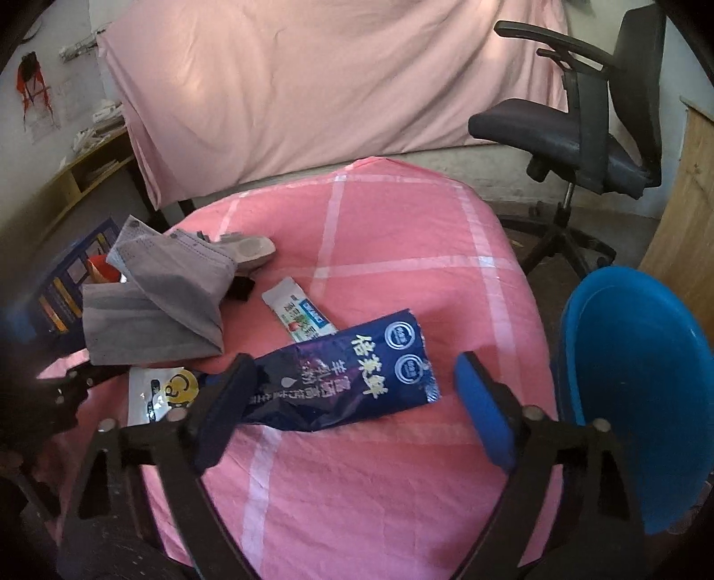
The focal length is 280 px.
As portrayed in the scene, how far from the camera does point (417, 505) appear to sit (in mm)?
74

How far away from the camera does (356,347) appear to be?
0.11 m

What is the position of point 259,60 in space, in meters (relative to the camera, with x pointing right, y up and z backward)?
(-0.350, 0.845, -0.726)

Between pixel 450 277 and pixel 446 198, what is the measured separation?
0.09 metres

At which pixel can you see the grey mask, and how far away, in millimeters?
(164, 304), 118 millimeters

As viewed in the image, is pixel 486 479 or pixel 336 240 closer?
pixel 486 479

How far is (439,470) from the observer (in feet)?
0.27

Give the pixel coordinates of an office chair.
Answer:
(580, 111)

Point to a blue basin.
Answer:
[638,388]

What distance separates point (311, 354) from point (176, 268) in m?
0.09

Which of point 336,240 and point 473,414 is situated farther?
point 336,240

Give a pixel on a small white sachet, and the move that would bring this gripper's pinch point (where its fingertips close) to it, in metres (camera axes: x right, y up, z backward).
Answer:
(299, 312), offset (-0.031, 0.021, -0.025)

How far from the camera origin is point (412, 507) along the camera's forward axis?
0.244 feet

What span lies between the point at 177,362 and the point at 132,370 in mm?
30

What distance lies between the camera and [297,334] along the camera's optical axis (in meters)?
0.14

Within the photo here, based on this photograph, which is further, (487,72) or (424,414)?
(487,72)

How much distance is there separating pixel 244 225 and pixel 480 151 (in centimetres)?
106.1

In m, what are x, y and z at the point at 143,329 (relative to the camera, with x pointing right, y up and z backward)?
(-0.110, -0.024, -0.112)

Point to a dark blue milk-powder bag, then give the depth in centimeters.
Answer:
(352, 379), 10.6 centimeters

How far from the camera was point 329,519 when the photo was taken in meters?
0.07

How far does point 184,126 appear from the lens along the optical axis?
0.89m

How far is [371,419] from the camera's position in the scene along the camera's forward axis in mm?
102

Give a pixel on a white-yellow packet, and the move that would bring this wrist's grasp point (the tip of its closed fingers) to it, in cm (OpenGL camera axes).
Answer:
(156, 393), offset (-9.6, -1.6, 2.9)
